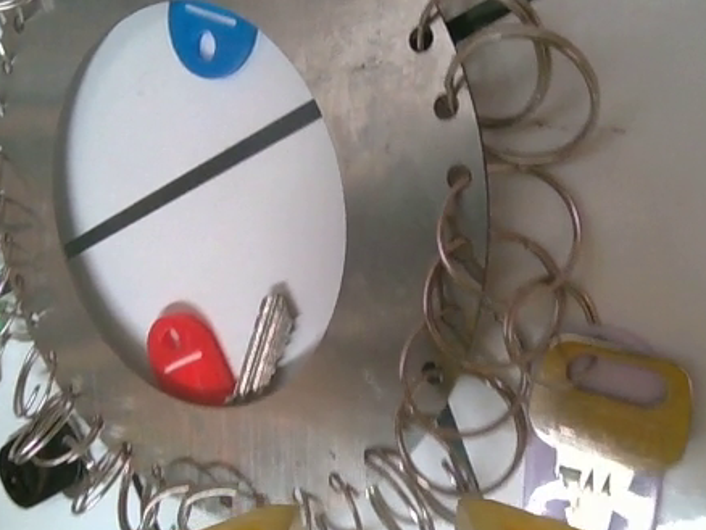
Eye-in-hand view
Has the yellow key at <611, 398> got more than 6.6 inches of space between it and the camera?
No.
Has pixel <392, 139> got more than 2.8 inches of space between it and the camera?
Yes.
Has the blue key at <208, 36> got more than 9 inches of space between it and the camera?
No.
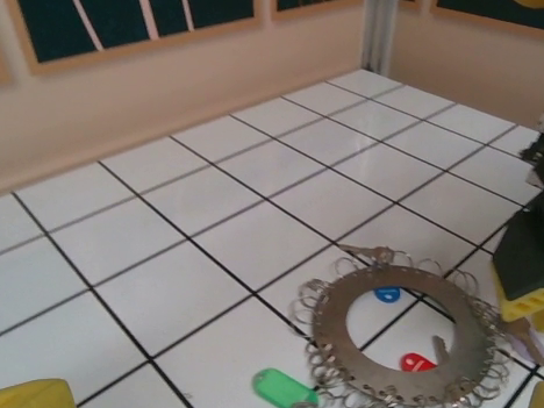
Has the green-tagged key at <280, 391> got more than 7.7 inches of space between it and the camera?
Yes.
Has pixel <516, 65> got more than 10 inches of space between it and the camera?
Yes.
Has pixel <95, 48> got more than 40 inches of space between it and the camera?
No.
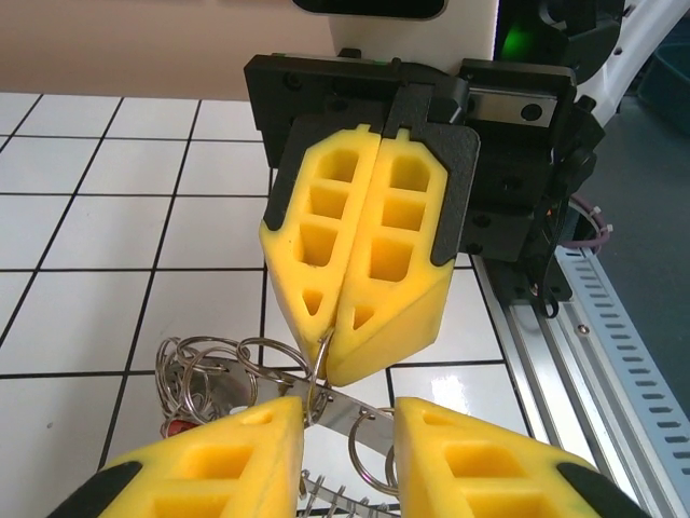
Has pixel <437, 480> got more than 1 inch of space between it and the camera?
Yes.
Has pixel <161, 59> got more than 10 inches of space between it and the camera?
Yes.
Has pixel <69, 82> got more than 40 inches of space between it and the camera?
No.
